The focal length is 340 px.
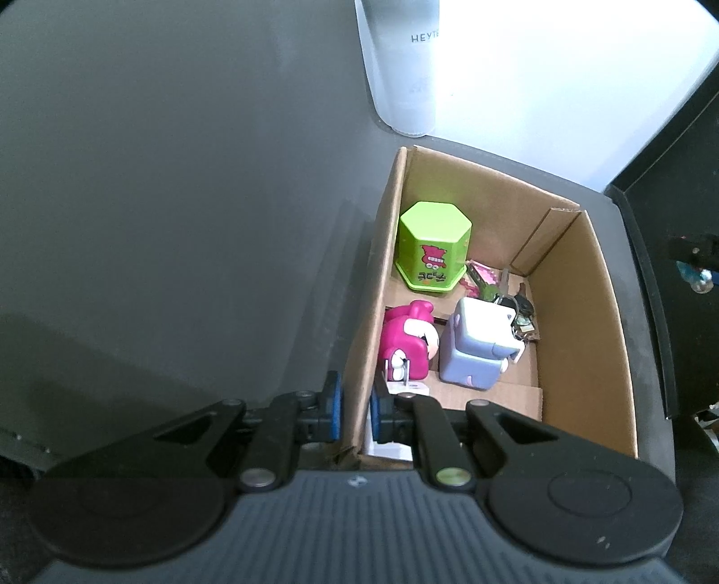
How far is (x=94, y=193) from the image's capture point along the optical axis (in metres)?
0.074

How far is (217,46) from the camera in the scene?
104 millimetres

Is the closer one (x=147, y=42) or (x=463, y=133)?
(x=147, y=42)

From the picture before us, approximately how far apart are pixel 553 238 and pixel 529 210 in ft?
0.123

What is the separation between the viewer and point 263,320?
0.189m

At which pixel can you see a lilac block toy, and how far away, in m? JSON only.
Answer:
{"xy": [479, 348], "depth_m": 0.202}

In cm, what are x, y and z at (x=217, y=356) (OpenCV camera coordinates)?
(-6.5, 2.6, 15.1)

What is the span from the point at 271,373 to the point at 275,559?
168 mm

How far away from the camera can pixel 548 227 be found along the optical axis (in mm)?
241

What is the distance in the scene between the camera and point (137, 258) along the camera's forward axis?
0.097m

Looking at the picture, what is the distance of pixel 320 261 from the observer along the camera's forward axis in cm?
25.9

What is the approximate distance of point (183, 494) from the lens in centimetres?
5.1

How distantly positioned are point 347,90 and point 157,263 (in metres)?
0.242

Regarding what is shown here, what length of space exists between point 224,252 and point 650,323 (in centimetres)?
43.7

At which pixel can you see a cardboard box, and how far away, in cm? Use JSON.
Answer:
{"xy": [580, 315], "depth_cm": 21.1}

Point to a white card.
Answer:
(389, 449)

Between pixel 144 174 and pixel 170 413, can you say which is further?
pixel 170 413

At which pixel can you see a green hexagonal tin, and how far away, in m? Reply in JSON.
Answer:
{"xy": [432, 245], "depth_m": 0.230}

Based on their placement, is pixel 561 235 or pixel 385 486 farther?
pixel 561 235

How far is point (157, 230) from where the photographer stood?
0.104 metres

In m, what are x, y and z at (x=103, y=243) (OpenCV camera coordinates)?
(-0.076, -0.017, 0.081)
